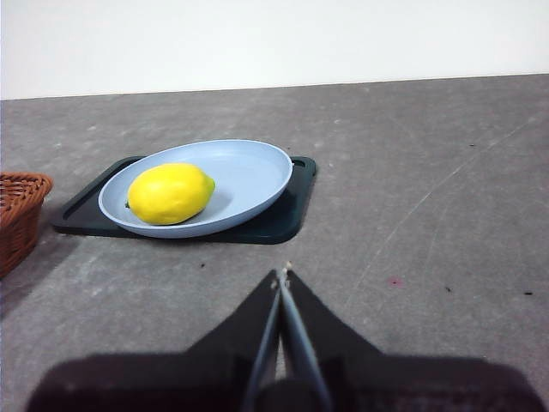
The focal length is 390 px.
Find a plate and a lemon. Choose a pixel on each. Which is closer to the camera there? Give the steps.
Plate: pixel (250, 171), depth ≈ 45.0 cm
Lemon: pixel (168, 193), depth ≈ 34.5 cm
Compare the depths: 34.5 < 45.0
Closer: lemon
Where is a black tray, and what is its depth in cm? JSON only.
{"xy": [277, 225], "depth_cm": 36.5}
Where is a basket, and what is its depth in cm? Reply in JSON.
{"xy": [18, 245], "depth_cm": 35.1}
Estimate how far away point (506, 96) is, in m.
0.600
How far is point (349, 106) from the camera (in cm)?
63.9
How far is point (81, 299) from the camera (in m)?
0.316
